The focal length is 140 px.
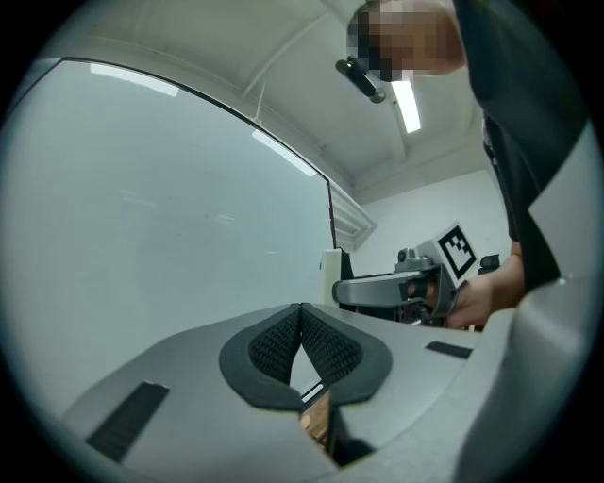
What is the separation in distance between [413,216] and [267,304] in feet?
9.708

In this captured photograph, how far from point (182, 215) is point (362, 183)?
3650 mm

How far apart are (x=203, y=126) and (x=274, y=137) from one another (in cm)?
27.1

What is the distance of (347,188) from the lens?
10.421 ft

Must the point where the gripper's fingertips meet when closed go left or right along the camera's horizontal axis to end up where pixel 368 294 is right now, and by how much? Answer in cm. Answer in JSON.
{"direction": "right", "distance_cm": 6.1}

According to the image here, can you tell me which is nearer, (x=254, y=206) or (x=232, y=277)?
(x=232, y=277)

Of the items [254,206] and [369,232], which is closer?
[254,206]

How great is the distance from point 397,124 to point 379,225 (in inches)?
75.69

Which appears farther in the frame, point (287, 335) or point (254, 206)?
point (254, 206)

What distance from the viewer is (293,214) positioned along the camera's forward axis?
18.73 inches

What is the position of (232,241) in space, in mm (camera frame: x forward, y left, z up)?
(297, 153, -3)

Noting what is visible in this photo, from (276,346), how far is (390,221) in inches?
121.75

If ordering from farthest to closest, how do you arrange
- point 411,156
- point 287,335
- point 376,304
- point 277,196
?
point 411,156, point 277,196, point 376,304, point 287,335

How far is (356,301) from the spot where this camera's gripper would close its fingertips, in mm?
58

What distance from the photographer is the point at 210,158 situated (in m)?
0.279

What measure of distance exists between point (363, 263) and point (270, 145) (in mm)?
2837

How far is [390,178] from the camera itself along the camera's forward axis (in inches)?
106.02

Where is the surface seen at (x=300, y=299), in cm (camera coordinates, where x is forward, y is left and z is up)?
(42.1, 0.4, -18.6)

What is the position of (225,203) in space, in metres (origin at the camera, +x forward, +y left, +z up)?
(0.296, 0.174, 0.083)

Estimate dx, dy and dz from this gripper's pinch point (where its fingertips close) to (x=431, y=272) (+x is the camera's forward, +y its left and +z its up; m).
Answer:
(0.016, -0.140, 0.017)

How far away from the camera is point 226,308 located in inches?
10.04

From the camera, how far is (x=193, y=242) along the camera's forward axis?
0.765 feet

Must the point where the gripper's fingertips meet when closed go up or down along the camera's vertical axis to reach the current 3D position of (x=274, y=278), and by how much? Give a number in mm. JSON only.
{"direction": "down", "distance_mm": 50}

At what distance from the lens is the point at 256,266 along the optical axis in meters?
0.331

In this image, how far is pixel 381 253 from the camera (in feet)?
8.382

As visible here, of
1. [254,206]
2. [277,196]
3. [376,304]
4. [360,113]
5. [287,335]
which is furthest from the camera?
[360,113]

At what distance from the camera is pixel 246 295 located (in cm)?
29.5
